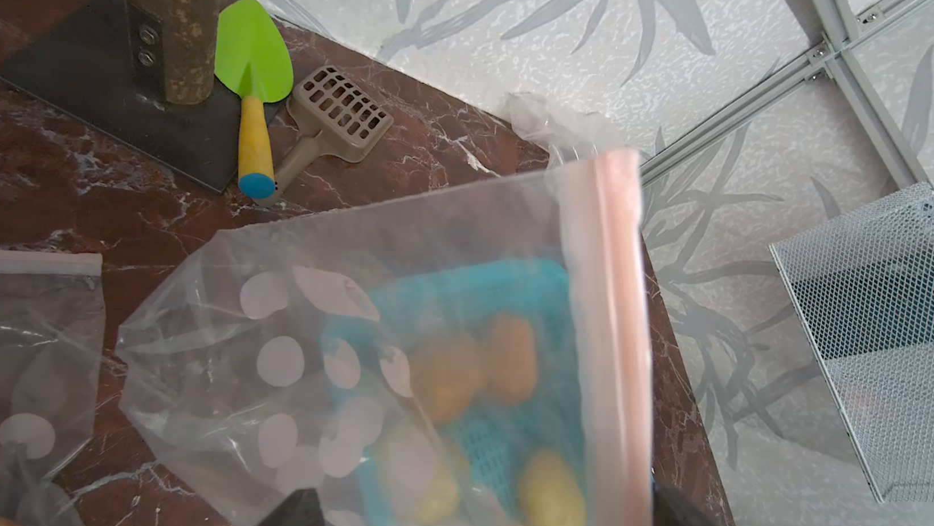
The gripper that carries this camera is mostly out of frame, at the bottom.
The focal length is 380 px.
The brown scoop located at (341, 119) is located 15.6 inches from the end effector's fingertips.
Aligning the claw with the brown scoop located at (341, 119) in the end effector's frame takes 5.8 inches to the left and 2.2 inches up.
